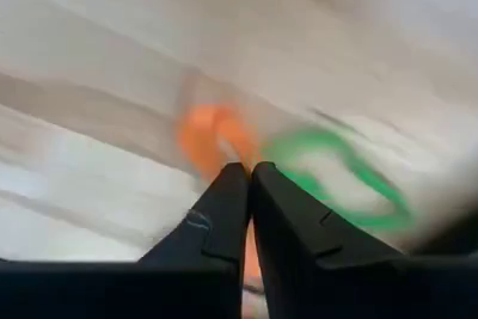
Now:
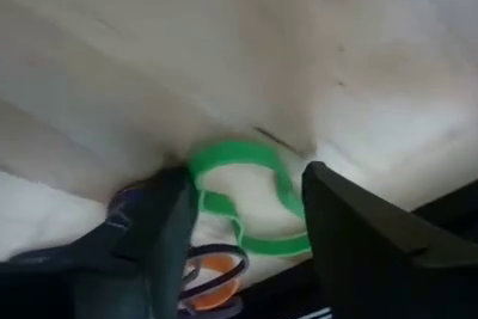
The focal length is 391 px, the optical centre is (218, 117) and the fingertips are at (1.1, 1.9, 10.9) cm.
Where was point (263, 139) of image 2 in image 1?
[329, 123]
